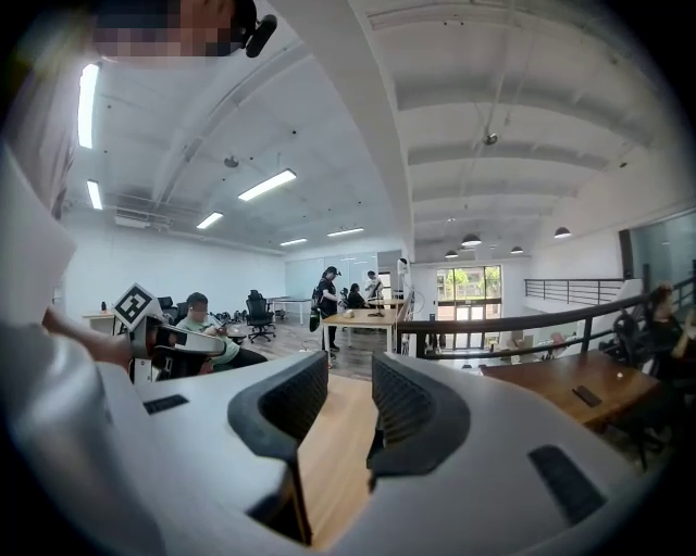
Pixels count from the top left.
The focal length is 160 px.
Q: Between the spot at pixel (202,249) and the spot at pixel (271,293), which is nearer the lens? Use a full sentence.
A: Of the spot at pixel (202,249) and the spot at pixel (271,293), the one nearer the lens is the spot at pixel (202,249).
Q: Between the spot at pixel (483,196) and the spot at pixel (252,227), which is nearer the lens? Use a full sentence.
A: Of the spot at pixel (483,196) and the spot at pixel (252,227), the one nearer the lens is the spot at pixel (483,196).
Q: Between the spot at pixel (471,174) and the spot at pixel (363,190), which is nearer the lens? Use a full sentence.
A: Of the spot at pixel (471,174) and the spot at pixel (363,190), the one nearer the lens is the spot at pixel (471,174).
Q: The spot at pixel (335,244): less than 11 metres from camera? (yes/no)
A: yes
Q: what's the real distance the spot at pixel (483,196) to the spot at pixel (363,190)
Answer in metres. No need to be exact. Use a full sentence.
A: Going straight from the spot at pixel (483,196) to the spot at pixel (363,190) covers 3.0 metres.
